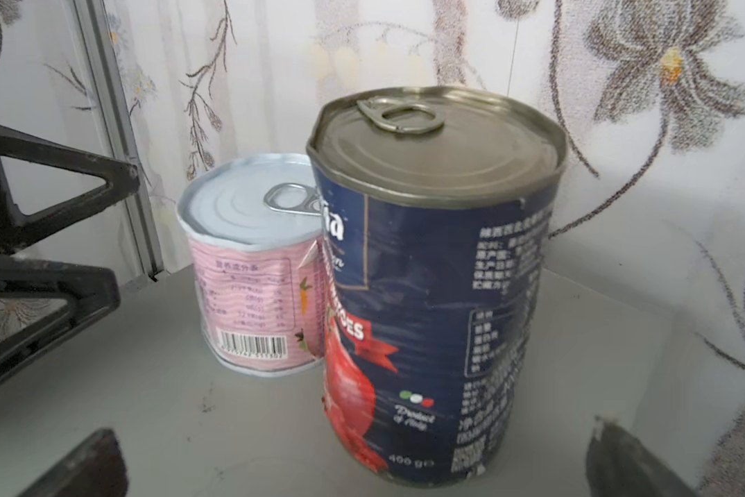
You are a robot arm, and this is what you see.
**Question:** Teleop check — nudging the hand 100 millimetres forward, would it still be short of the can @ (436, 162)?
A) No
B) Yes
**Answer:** A)

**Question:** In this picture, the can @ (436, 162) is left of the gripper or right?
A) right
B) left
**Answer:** A)

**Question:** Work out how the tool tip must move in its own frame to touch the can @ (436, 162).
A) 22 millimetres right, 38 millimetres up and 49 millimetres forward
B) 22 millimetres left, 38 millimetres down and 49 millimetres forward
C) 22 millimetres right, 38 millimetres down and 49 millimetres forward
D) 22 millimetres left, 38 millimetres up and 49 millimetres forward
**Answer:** A)

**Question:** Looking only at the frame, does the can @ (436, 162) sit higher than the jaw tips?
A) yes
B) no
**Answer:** A)

